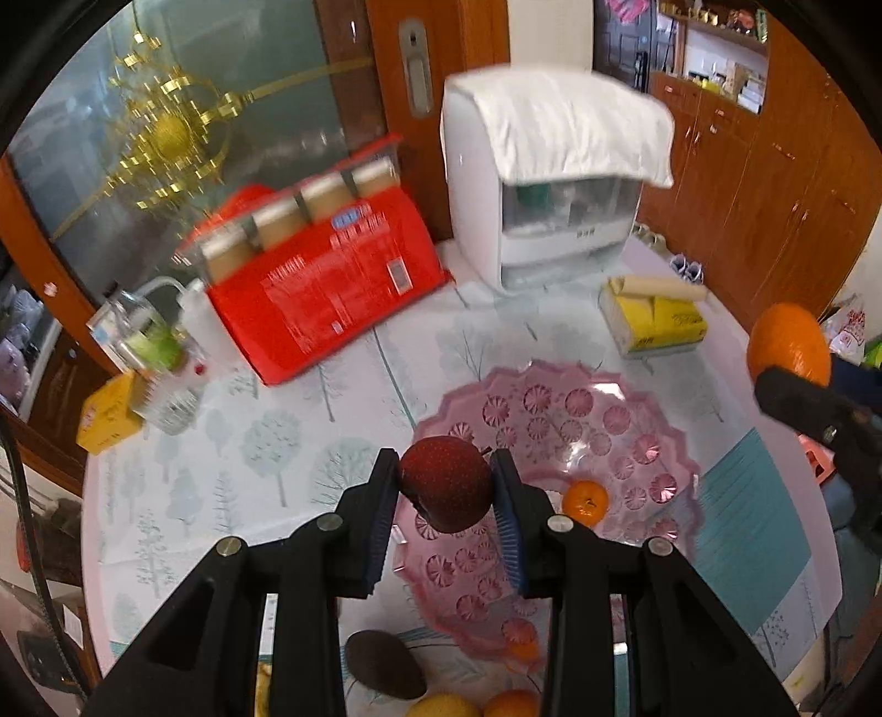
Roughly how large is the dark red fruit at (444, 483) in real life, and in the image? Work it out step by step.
Physical size ~ 2.8 cm
Endpoints: (416, 508), (479, 453)
Apparent size = sqrt((479 - 416)**2 + (508 - 453)**2) = 84 px
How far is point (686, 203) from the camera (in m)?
1.36
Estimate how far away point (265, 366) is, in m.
0.38
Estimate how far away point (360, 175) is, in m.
0.35
